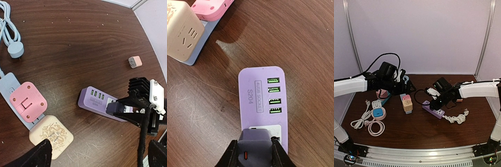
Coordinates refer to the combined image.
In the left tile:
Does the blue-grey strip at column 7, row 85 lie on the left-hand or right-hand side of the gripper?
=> left
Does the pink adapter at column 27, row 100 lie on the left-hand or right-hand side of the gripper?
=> left
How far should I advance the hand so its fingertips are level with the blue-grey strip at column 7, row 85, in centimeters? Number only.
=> 10.0
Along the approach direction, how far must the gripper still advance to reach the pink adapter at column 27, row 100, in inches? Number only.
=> 3.6
